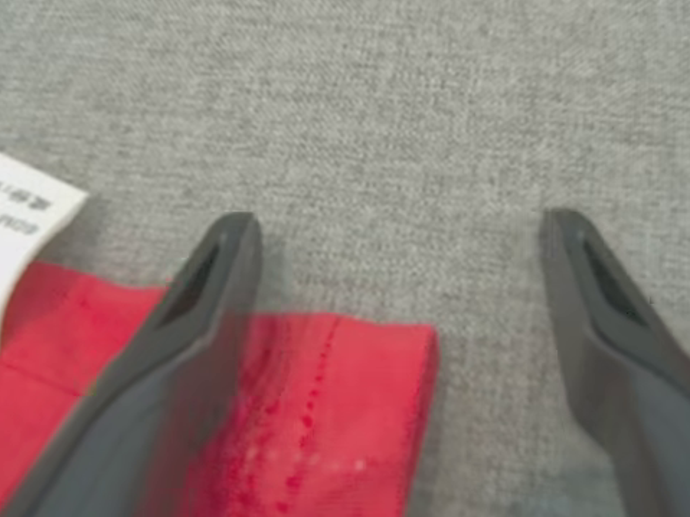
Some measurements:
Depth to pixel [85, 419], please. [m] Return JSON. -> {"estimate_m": 0.074}
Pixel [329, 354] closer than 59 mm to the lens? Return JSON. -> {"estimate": false}
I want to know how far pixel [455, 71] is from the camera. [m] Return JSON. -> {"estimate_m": 0.112}
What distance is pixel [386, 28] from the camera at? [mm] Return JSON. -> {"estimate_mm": 116}
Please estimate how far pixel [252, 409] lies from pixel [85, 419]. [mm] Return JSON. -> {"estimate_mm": 25}
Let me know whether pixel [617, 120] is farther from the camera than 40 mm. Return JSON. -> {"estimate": true}
